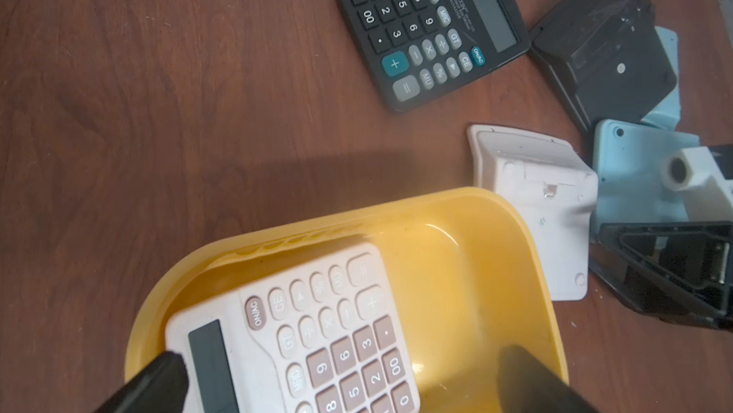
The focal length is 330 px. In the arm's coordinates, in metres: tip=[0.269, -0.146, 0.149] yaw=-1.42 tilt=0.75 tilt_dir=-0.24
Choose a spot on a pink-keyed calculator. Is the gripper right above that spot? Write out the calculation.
Pink-keyed calculator: at (319, 343)
Going straight down, the gripper lands at: (285, 305)
Error right in the picture: about 0.021 m
Error up in the picture: about -0.020 m
Picture right, in the arm's axes = (cos(yaw), sin(yaw)) = (cos(-1.42), sin(-1.42)) = (0.150, -0.989)
Picture up, in the arm's axes = (-sin(yaw), cos(yaw)) = (0.989, 0.150)
Move = error right * picture right + error up * picture up = 0.021 * (0.150, -0.989) + (-0.020) * (0.989, 0.150) = (-0.017, -0.024) m
Target = tip + move = (0.269, -0.146) + (-0.017, -0.024) = (0.252, -0.170) m
Length of the move = sqrt((-0.017)^2 + (-0.024)^2) = 0.029 m
Lined up (within 0.02 m)? 0.029 >= 0.02, so no
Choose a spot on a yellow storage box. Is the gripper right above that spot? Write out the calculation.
Yellow storage box: at (482, 255)
Going straight down, the gripper lands at: (285, 305)
Error right in the picture: about 0.152 m
Error up in the picture: about 0.024 m
Picture right, in the arm's axes = (cos(yaw), sin(yaw)) = (cos(-1.42), sin(-1.42)) = (0.150, -0.989)
Picture up, in the arm's axes = (-sin(yaw), cos(yaw)) = (0.989, 0.150)
Move = error right * picture right + error up * picture up = 0.152 * (0.150, -0.989) + 0.024 * (0.989, 0.150) = (0.047, -0.147) m
Target = tip + move = (0.269, -0.146) + (0.047, -0.147) = (0.316, -0.293) m
Length of the move = sqrt(0.047^2 + (-0.147)^2) = 0.154 m
Lined up (within 0.02 m)? 0.154 >= 0.02, so no
